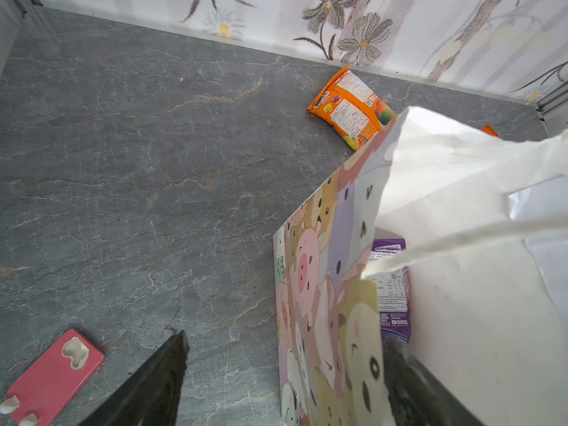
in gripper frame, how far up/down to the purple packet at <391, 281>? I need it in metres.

0.101 m down

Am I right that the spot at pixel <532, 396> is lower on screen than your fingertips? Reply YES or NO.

YES

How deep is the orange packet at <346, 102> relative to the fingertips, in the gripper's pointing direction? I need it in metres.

0.401 m

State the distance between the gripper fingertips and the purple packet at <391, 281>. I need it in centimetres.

21.7 cm

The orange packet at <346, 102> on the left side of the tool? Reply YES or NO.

NO

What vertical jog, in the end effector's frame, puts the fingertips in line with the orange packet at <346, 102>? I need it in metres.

0.058 m up

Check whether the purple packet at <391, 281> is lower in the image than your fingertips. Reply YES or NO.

NO

